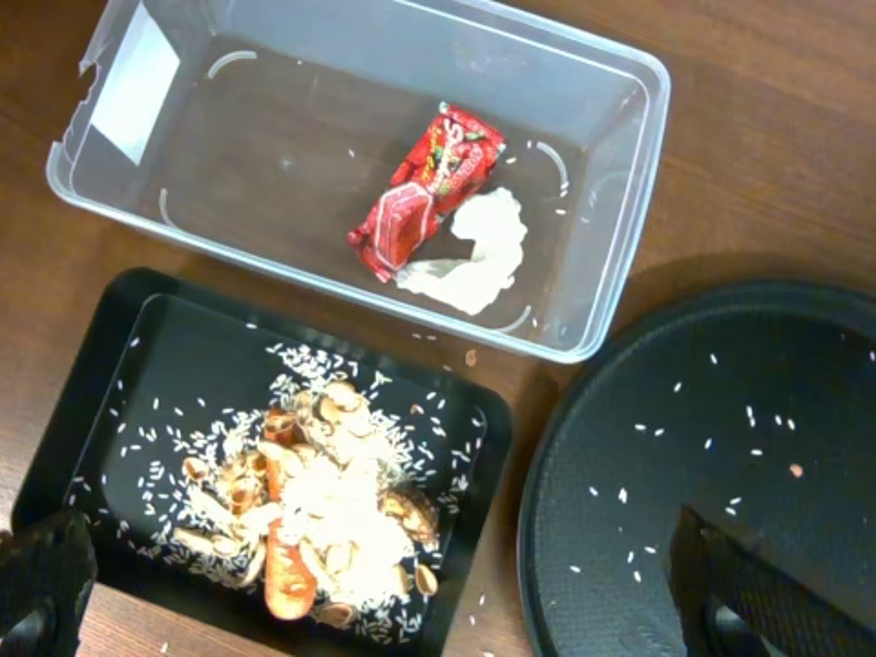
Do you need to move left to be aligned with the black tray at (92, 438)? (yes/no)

Yes

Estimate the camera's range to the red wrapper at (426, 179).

0.410 m

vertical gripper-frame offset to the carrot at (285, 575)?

0.224 m down

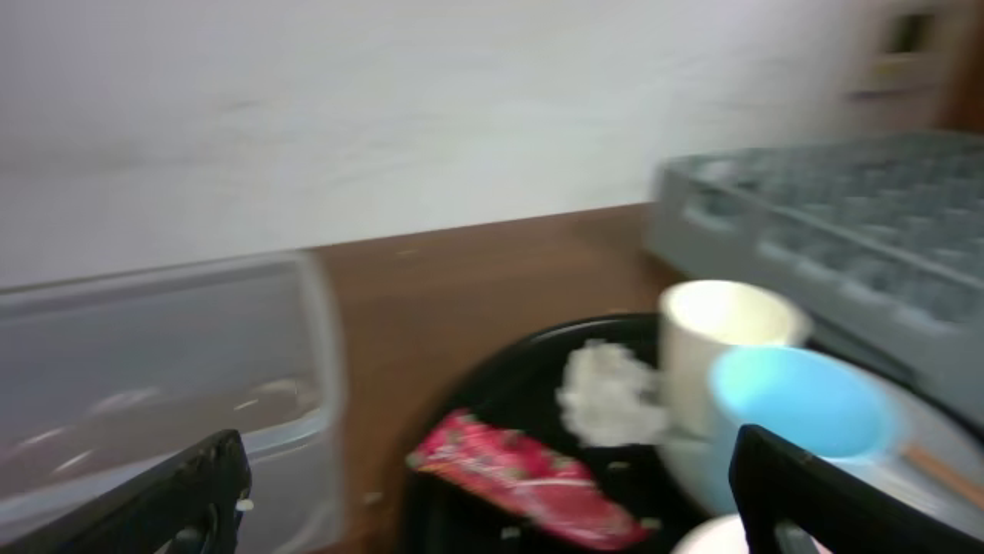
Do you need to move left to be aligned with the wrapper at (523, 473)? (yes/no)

No

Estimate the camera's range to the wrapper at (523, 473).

0.291 m

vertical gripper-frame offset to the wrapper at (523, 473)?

0.158 m down

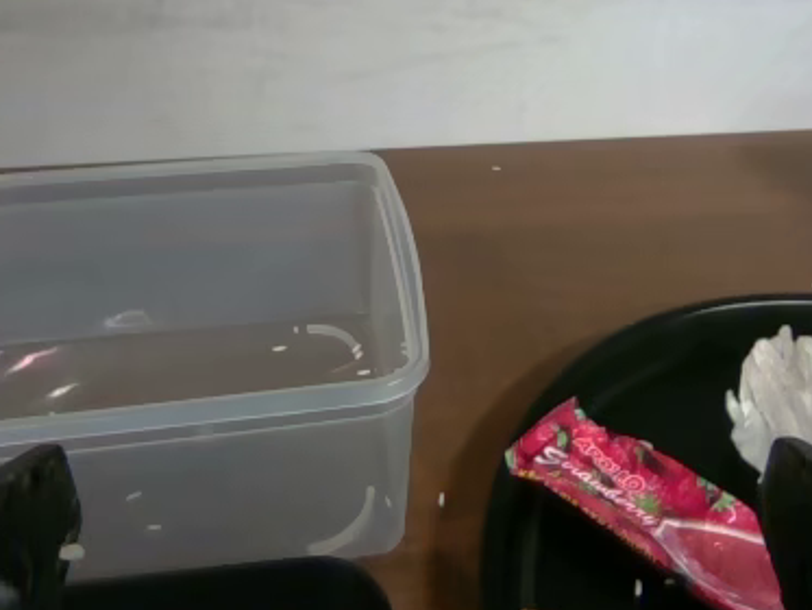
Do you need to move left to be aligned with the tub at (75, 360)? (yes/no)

Yes

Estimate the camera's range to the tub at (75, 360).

0.380 m

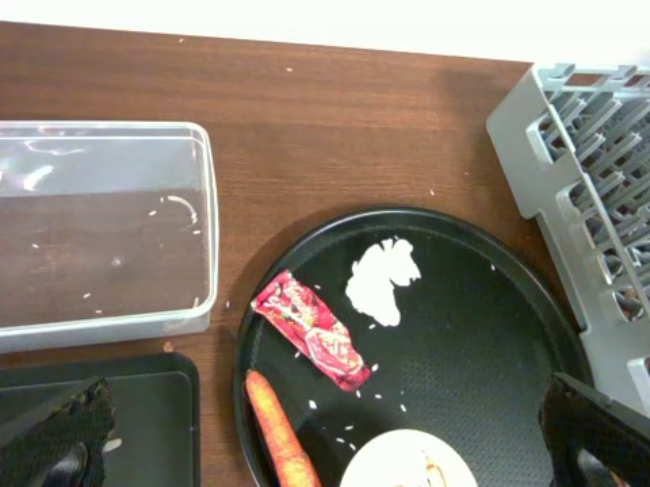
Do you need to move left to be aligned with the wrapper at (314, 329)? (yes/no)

Yes

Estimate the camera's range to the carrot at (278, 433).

0.372 m

